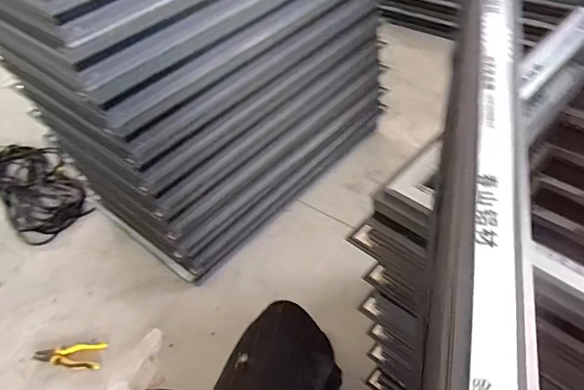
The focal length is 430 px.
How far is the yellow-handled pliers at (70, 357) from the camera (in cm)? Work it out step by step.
Edge pixels: (32, 356), (98, 356)
Physical size across the view ≈ 17.4 cm
Size in the image = 98 − 32 = 66 px
Distance from the camera = focal length × physical size / size in the image = 430 × 17.4 / 66 = 113.4 cm
